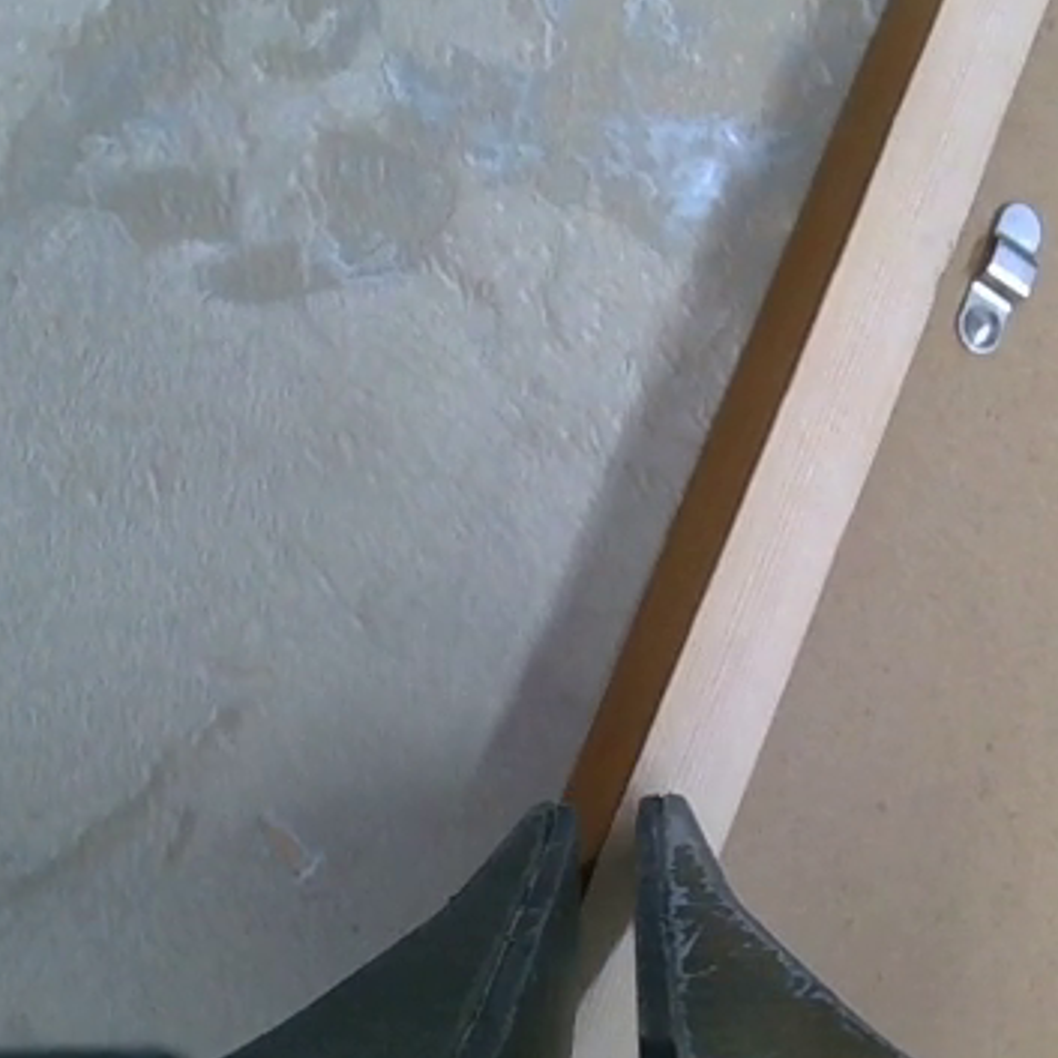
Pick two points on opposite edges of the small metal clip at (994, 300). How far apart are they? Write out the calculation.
Real span ≈ 2.4 cm
Edges: (973, 352), (1033, 208)
Apparent span = √((1033 - 973)² + (352 - 208)²) = 156 px
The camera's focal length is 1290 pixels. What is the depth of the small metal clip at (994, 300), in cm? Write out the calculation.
Distance = focal length · real span / apparent span = 1290 · 2.4 / 156 = 19.8 cm
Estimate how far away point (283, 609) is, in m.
0.153
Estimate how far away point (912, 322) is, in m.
0.180
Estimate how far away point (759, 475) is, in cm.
16.9
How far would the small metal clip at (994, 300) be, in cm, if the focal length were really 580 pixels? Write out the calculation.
Distance = focal length · real span / apparent span = 580 · 2.4 / 156 = 8.9 cm
